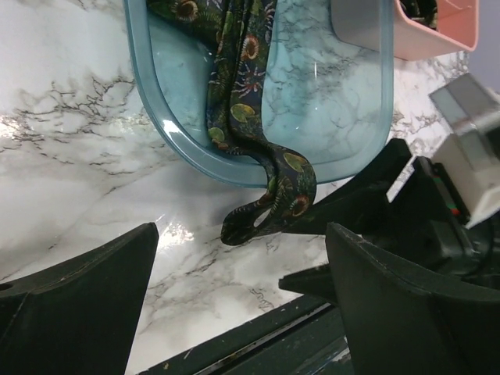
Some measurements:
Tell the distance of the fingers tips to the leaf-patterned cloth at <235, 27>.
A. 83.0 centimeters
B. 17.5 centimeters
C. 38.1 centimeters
B
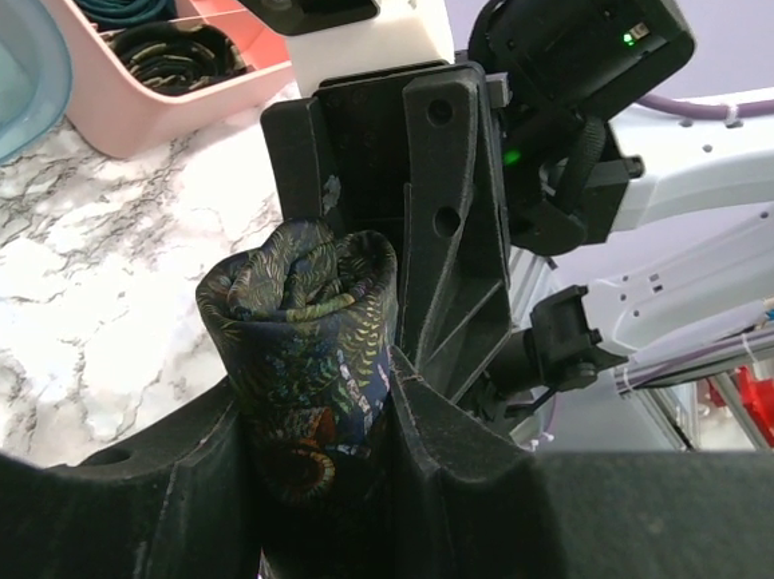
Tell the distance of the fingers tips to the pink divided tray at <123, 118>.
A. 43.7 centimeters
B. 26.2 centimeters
B
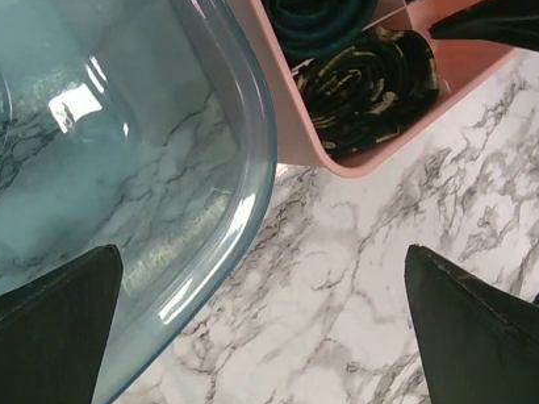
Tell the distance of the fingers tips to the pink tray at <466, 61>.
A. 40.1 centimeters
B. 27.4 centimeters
B
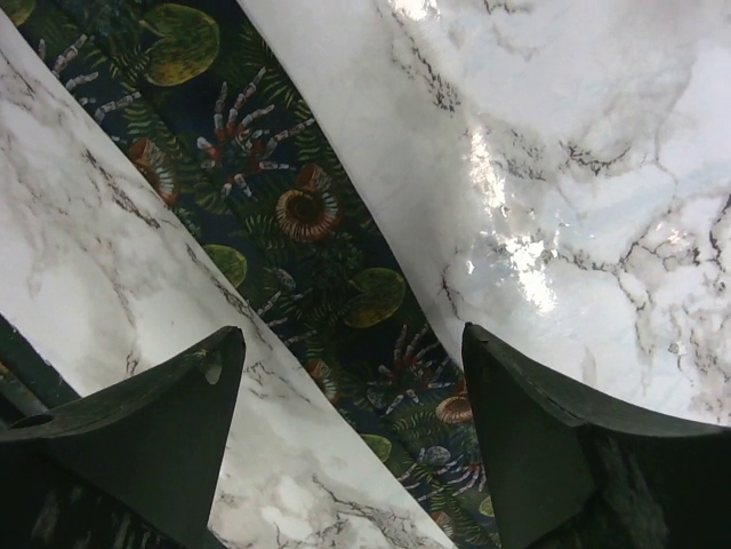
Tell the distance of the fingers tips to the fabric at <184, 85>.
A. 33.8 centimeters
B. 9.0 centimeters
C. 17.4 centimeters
B
